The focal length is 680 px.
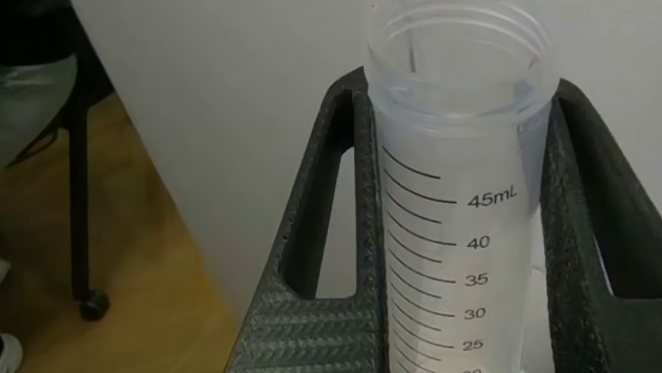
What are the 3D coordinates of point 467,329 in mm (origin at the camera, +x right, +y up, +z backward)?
(28, -28, -138)

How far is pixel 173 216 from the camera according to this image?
1837mm

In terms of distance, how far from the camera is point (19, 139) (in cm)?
136.6

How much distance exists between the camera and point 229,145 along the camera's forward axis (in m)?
0.745

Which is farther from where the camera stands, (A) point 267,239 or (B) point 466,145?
(A) point 267,239

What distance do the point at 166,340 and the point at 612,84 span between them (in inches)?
52.82

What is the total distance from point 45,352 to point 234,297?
71.7 centimetres

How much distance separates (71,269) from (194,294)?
28.9cm

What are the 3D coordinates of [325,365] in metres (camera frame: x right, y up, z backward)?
(0.000, -0.019, -0.074)

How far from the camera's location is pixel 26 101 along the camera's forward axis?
134.7 centimetres

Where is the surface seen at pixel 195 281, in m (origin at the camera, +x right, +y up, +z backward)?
(-0.308, -0.215, -1.654)

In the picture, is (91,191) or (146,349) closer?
(146,349)

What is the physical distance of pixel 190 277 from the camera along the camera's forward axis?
166.3cm

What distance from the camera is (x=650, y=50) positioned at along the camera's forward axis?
337 millimetres

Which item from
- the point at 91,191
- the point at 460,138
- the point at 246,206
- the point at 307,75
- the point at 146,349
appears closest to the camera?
the point at 460,138

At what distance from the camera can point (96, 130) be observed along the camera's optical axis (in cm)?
222.5

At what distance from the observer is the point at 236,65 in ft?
2.024

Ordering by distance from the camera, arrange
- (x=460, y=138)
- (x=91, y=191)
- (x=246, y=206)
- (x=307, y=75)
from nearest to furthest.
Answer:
(x=460, y=138) < (x=307, y=75) < (x=246, y=206) < (x=91, y=191)

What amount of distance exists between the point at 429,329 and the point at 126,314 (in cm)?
159.2

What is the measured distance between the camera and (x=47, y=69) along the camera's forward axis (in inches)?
54.30

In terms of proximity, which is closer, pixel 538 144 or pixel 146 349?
pixel 538 144

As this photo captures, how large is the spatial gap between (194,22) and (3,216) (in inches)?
64.65

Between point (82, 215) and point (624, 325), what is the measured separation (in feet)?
5.391
